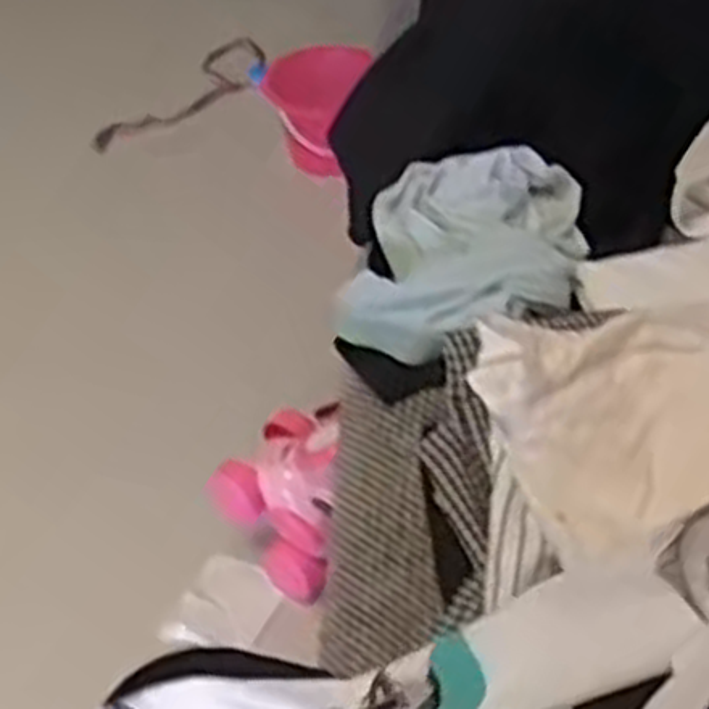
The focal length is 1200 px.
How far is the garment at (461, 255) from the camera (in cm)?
84.5
